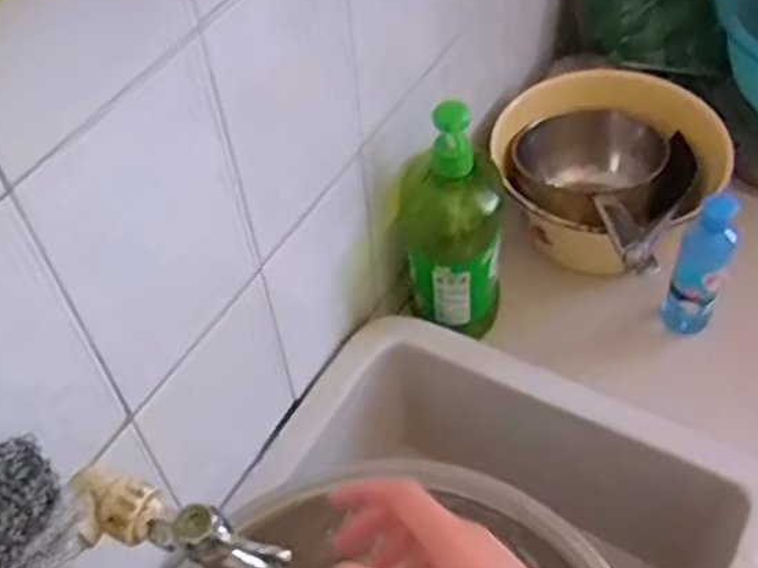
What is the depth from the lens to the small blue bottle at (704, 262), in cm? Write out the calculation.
Edge pixels: (726, 191), (680, 334)
True size across the view ≈ 14.2 cm
Size in pixels = sqrt((726 - 680)^2 + (334 - 191)^2) = 150 px
Focal length ≈ 870 px
Depth = focal length * true size / size in pixels = 870 * 14.2 / 150 = 82.4 cm
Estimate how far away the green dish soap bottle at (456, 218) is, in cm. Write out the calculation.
Edge pixels: (454, 99), (447, 328)
True size across the view ≈ 21.2 cm
Size in pixels = sqrt((454 - 447)^2 + (328 - 99)^2) = 229 px
Depth = focal length * true size / size in pixels = 870 * 21.2 / 229 = 80.5 cm
